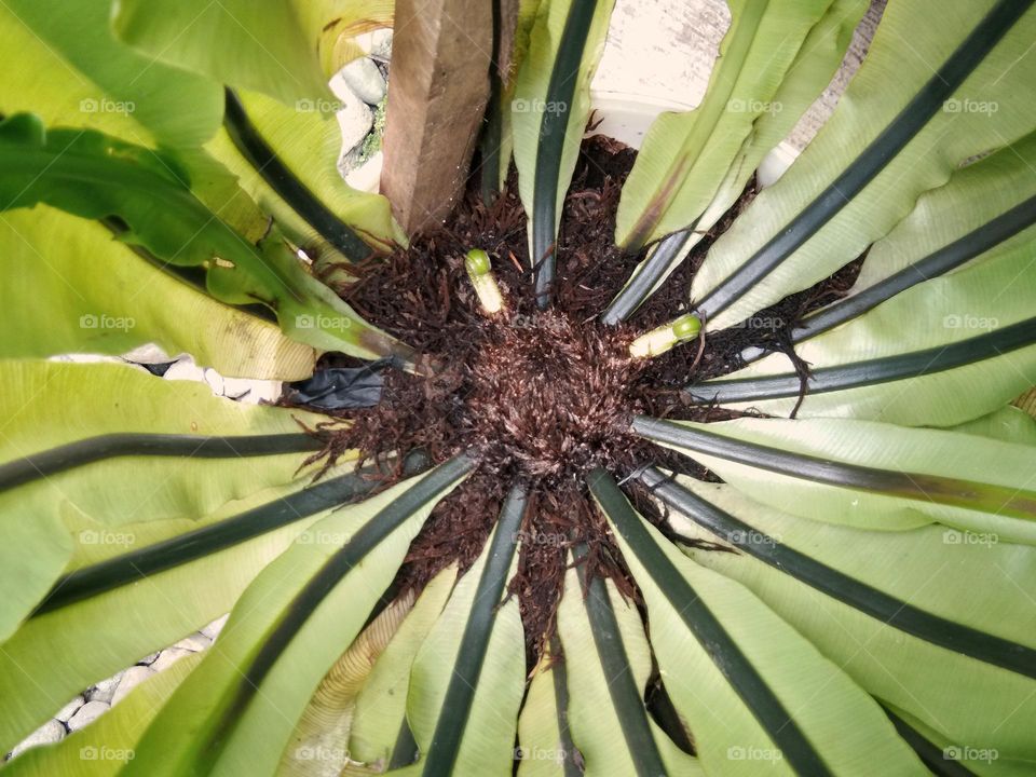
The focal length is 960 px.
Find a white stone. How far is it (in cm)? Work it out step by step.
Position in the image: (351, 114)
Endpoints: (339, 72), (358, 144)
Size in the image = √((358 − 339)² + (144 − 72)²) = 74 px
Actual size ≈ 4.6 cm
Depth = focal length × actual size ÷ size in the image = 960 × 4.6 ÷ 74 = 59.7 cm
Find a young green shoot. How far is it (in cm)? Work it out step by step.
Position in the image: (666, 337)
Endpoints: (629, 353), (700, 322)
Size in the image = √((700 − 629)² + (353 − 322)²) = 77 px
Actual size ≈ 3.5 cm
Depth = focal length × actual size ÷ size in the image = 960 × 3.5 ÷ 77 = 43.6 cm
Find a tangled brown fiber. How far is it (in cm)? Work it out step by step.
Position in the image: (533, 379)
Endpoints: (421, 586), (619, 146)
Size in the image = √((619 − 421)² + (586 − 146)²) = 482 px
Actual size ≈ 22.9 cm
Depth = focal length × actual size ÷ size in the image = 960 × 22.9 ÷ 482 = 45.6 cm
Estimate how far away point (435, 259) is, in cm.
46.7
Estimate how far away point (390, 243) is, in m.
0.45
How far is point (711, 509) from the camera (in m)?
0.45
